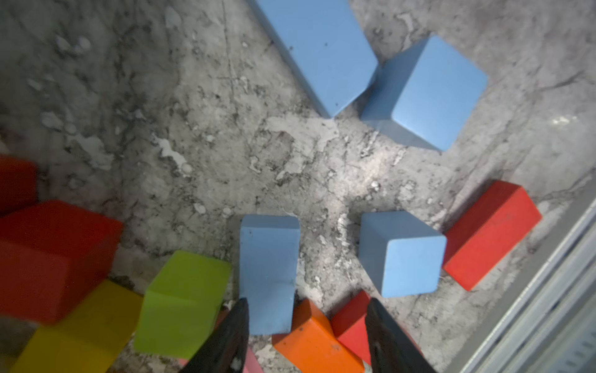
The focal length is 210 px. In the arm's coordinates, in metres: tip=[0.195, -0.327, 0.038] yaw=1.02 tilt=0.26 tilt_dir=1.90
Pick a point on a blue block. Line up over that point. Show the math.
Blue block: pixel (402, 246)
Going straight down, the gripper lands at: (297, 271)
Gap right in the image: about 0.043 m
Gap up in the image: about 0.028 m
Image right, in the arm's axes = (cos(yaw), sin(yaw)) = (cos(1.02), sin(1.02)) = (0.523, 0.852)
Image up, in the arm's axes = (-sin(yaw), cos(yaw)) = (-0.852, 0.523)
Move = gap right * image right + gap up * image up = 0.043 * (0.523, 0.852) + 0.028 * (-0.852, 0.523) = (-0.001, 0.051) m
Goal = tip + move = (0.195, -0.327) + (-0.001, 0.051) = (0.194, -0.276) m
Length of the move = sqrt((-0.001)^2 + 0.051^2) = 0.051 m
Lined up before moving (within 0.02 m)? 0.051 >= 0.02, so no
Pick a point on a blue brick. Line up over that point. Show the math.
Blue brick: pixel (270, 235)
Going straight down, the gripper lands at: (297, 271)
Gap right in the image: about -0.014 m
Gap up in the image: about 0.030 m
Image right, in the arm's axes = (cos(yaw), sin(yaw)) = (cos(1.02), sin(1.02)) = (0.523, 0.852)
Image up, in the arm's axes = (-sin(yaw), cos(yaw)) = (-0.852, 0.523)
Move = gap right * image right + gap up * image up = -0.014 * (0.523, 0.852) + 0.030 * (-0.852, 0.523) = (-0.033, 0.004) m
Goal = tip + move = (0.195, -0.327) + (-0.033, 0.004) = (0.162, -0.323) m
Length of the move = sqrt((-0.033)^2 + 0.004^2) = 0.033 m
Lined up before moving (within 0.02 m)? 0.033 >= 0.02, so no
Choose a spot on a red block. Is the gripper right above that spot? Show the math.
Red block: pixel (503, 215)
Going straight down, the gripper lands at: (297, 271)
Gap right in the image: about 0.112 m
Gap up in the image: about 0.031 m
Image right, in the arm's axes = (cos(yaw), sin(yaw)) = (cos(1.02), sin(1.02)) = (0.523, 0.852)
Image up, in the arm's axes = (-sin(yaw), cos(yaw)) = (-0.852, 0.523)
Move = gap right * image right + gap up * image up = 0.112 * (0.523, 0.852) + 0.031 * (-0.852, 0.523) = (0.032, 0.112) m
Goal = tip + move = (0.195, -0.327) + (0.032, 0.112) = (0.227, -0.215) m
Length of the move = sqrt(0.032^2 + 0.112^2) = 0.116 m
Lined up (within 0.02 m)? 0.116 >= 0.02, so no
